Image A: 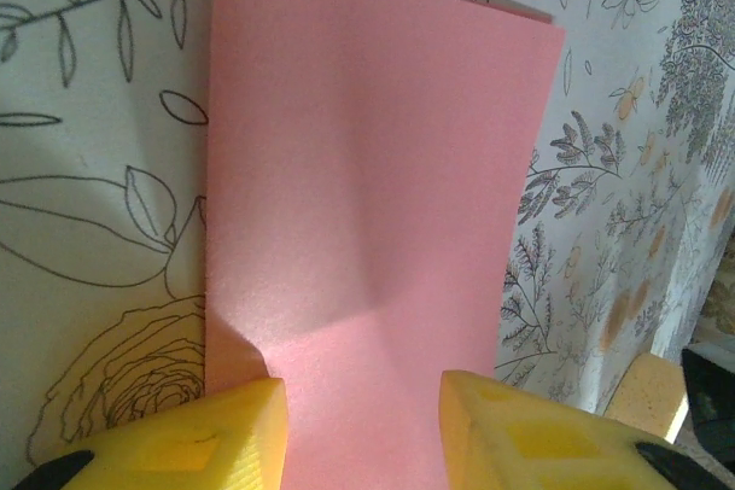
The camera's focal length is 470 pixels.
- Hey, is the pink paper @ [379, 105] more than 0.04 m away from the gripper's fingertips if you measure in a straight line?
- Yep.
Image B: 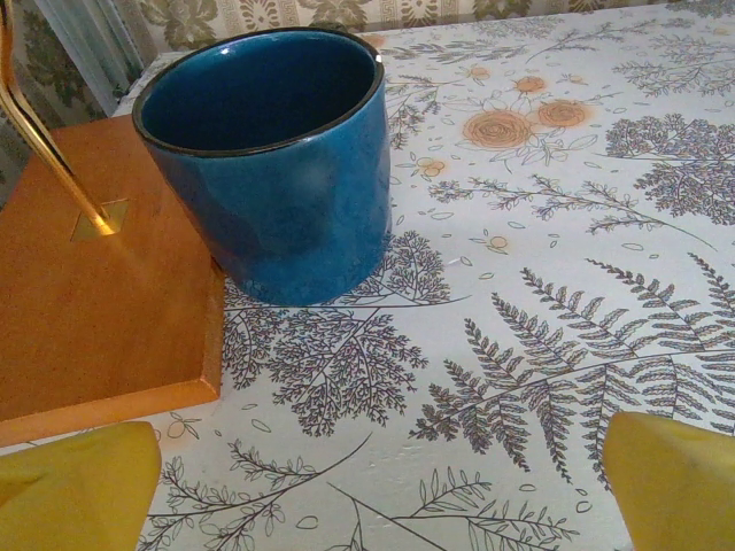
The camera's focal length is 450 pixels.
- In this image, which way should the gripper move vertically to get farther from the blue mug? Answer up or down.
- Down.
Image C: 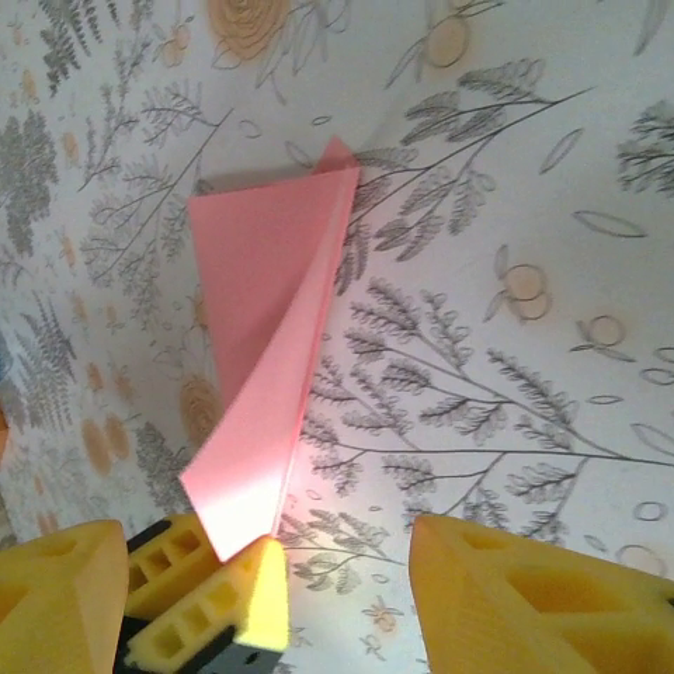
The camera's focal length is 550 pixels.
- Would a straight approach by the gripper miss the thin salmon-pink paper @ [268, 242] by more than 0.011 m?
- Yep.
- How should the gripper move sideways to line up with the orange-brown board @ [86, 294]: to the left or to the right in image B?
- Left.
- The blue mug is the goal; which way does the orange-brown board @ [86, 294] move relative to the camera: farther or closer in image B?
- Closer.
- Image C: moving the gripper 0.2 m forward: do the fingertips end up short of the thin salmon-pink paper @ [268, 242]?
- Nope.
